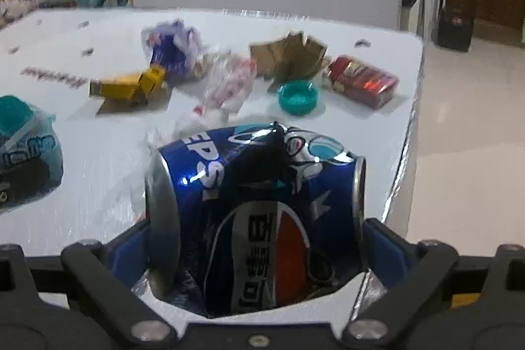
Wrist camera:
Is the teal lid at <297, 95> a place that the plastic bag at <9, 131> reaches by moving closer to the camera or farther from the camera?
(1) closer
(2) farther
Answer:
2
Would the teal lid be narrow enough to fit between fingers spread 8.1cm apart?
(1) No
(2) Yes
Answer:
2
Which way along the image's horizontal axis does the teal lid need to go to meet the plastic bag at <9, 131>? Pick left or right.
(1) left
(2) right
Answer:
1
